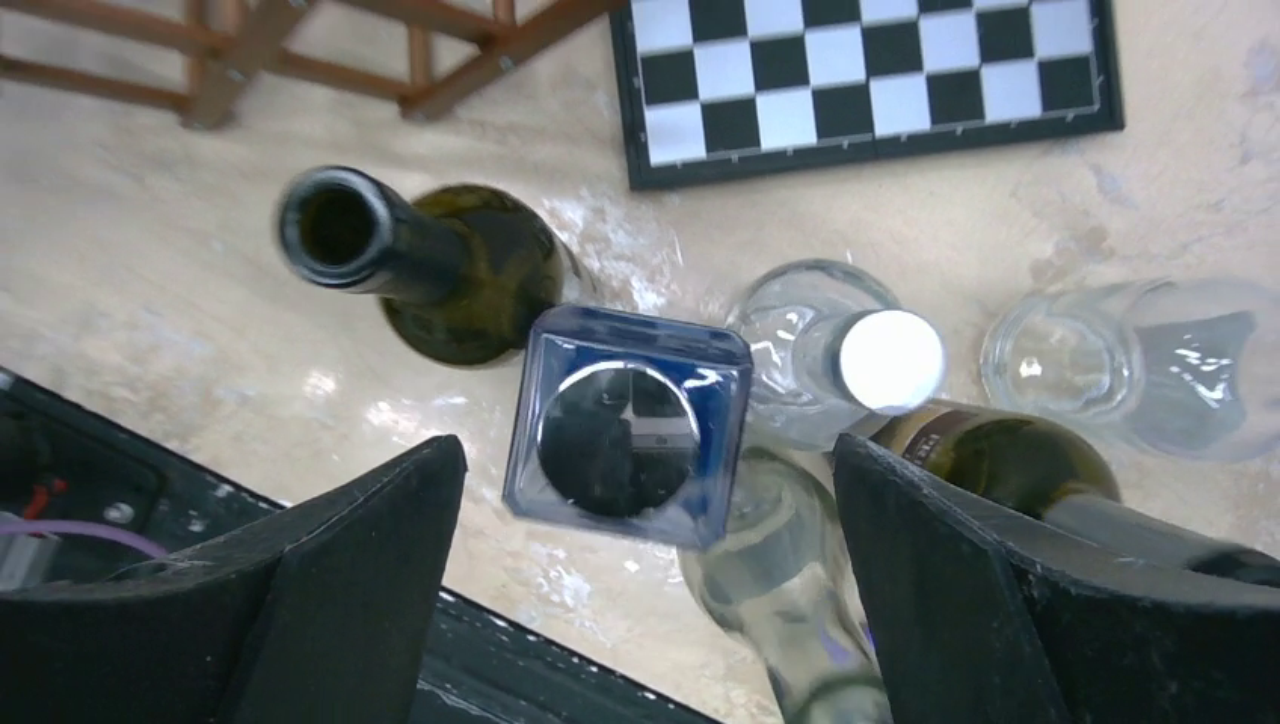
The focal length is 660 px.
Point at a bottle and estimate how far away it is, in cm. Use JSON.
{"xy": [468, 267], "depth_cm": 21.7}
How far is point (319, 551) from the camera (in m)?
0.089
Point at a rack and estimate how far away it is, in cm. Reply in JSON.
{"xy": [228, 36], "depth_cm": 33.8}
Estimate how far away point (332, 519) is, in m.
0.096
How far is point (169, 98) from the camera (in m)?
0.414
